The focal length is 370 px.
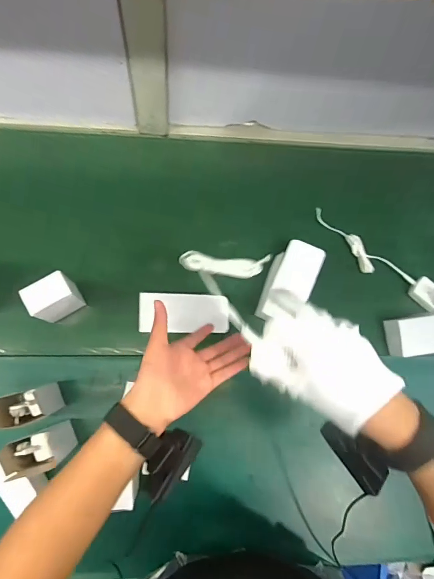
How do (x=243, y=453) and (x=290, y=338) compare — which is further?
(x=243, y=453)

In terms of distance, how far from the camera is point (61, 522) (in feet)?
1.008

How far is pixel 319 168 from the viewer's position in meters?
0.722

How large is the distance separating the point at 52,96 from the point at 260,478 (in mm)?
1176

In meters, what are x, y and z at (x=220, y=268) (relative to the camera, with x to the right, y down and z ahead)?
(0.004, -0.024, 0.442)

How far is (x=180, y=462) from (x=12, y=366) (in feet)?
1.318

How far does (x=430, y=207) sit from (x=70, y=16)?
3.348 ft

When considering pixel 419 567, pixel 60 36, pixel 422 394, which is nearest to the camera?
pixel 422 394

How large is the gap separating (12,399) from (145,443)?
26.1 centimetres

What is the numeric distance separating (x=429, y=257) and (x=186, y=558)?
0.697 meters

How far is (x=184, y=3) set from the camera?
0.542 metres

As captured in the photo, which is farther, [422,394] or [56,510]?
[422,394]

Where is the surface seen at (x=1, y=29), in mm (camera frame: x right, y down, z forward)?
(-545, -651, 975)

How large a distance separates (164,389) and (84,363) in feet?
1.028

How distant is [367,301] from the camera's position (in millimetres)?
681

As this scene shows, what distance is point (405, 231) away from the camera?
29.41 inches

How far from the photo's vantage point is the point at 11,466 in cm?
46.8

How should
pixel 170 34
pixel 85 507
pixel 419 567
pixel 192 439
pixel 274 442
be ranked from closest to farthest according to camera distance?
pixel 85 507 → pixel 192 439 → pixel 170 34 → pixel 274 442 → pixel 419 567

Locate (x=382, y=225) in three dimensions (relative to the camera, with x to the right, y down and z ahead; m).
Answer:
(0.327, -0.124, 0.746)

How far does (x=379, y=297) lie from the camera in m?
0.681

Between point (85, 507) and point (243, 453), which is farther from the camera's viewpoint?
point (243, 453)

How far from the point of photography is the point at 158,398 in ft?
1.194

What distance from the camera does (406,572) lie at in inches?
36.21
